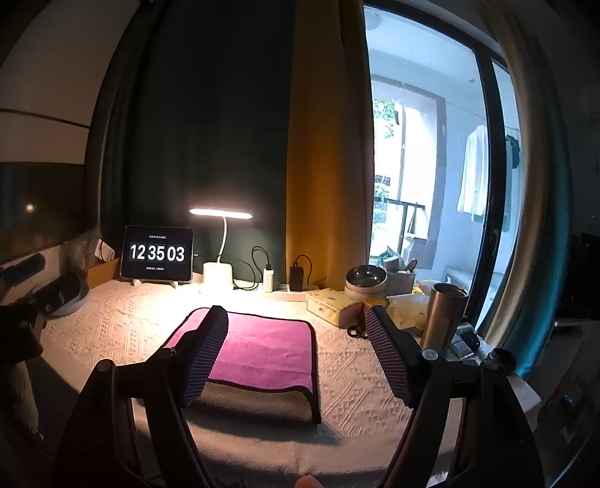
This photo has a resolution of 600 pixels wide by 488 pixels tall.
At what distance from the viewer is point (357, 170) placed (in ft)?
2.09

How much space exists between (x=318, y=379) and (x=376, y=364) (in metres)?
0.12

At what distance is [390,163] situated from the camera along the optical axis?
88.77 inches

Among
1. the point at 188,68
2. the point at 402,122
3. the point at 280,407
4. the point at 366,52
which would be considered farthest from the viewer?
the point at 402,122

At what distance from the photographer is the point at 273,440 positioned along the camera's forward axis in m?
0.22

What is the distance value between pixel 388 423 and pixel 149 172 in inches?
36.34

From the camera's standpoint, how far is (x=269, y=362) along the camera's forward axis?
387 millimetres

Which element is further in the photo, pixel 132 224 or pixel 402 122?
pixel 402 122

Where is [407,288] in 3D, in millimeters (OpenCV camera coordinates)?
(328, 131, 631)

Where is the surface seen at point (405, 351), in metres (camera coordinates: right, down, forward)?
(0.043, 0.042, 0.078)

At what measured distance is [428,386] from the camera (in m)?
0.06

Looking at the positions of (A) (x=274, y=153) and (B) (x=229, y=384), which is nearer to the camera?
(B) (x=229, y=384)

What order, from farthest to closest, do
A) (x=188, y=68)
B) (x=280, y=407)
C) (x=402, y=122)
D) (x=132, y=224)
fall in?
(x=402, y=122) > (x=132, y=224) > (x=188, y=68) > (x=280, y=407)

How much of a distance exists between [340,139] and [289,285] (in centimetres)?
45.8

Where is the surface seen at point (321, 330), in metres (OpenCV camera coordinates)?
(0.057, 0.204, 0.524)

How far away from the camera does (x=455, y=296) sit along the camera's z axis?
374mm

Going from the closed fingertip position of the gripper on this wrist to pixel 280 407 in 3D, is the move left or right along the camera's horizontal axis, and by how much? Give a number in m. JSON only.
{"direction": "left", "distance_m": 0.025}

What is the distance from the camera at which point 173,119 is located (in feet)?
2.02

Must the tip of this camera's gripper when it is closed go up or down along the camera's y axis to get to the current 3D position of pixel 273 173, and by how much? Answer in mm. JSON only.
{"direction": "up", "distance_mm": 251}

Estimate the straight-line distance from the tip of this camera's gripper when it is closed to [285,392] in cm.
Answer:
25.5

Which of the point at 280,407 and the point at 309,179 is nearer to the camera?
the point at 280,407

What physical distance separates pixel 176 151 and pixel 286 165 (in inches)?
14.85

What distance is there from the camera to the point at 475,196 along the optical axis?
1.48 m

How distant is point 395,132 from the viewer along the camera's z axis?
212.5cm

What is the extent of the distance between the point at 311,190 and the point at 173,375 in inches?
26.13

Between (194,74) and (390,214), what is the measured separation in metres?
2.31

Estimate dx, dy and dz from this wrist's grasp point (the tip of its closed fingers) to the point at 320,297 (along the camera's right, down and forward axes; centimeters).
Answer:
(5.7, 10.2, 46.4)
